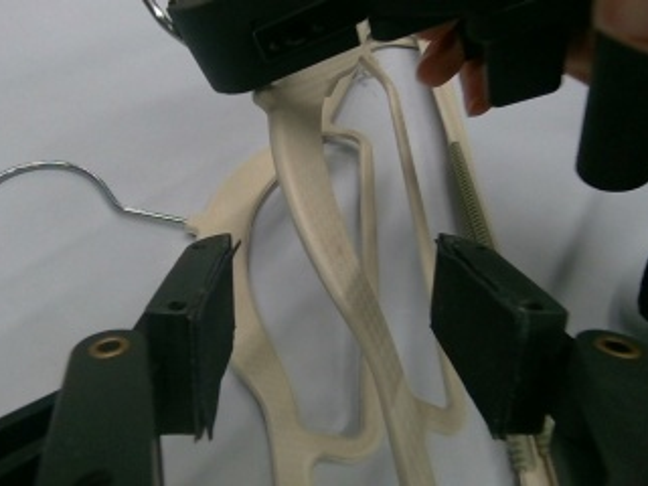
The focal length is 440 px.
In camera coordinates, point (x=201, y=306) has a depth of seventy-three millimetres.
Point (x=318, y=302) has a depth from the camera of one hundred sixty-six millimetres.
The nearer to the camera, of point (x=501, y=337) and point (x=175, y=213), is point (x=501, y=337).
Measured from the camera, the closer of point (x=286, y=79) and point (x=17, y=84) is point (x=286, y=79).
